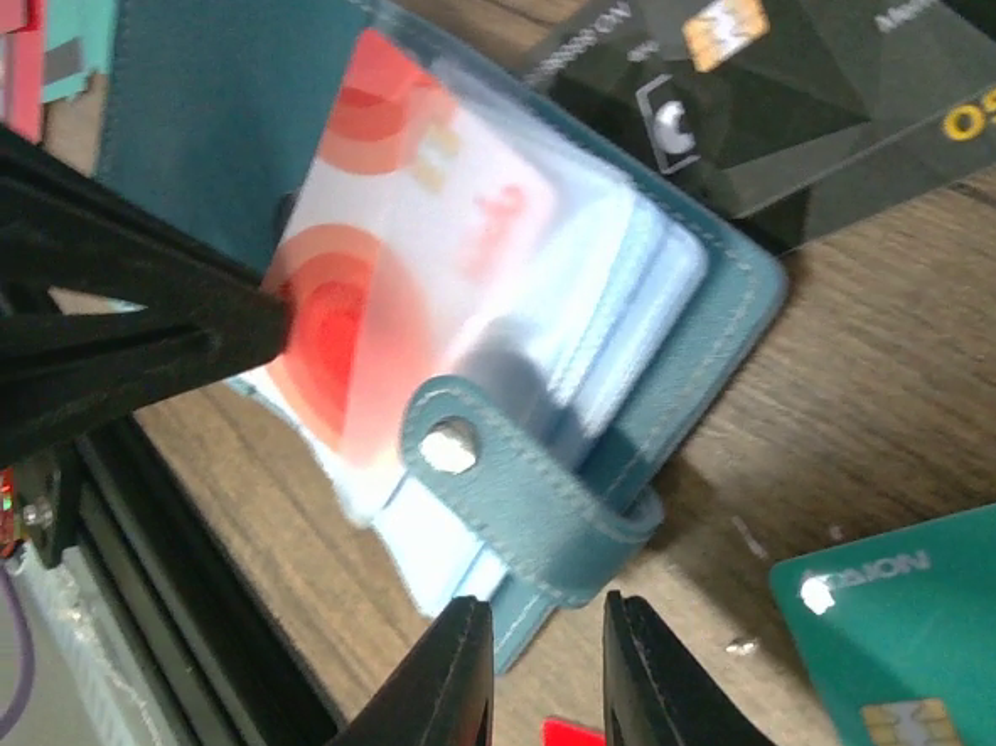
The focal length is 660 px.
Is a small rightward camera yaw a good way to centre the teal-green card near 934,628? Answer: yes
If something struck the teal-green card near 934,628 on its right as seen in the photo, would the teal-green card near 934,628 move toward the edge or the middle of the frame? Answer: the middle
